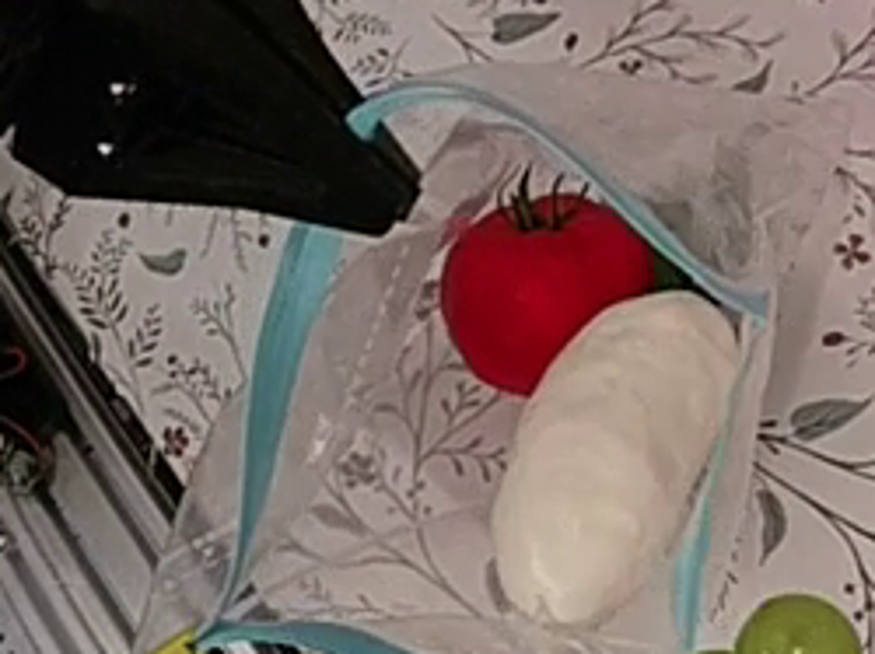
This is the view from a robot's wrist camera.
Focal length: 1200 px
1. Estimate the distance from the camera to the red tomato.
roughly 40.3 centimeters
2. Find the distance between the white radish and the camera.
roughly 33.0 centimeters
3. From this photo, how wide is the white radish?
roughly 5.5 centimeters
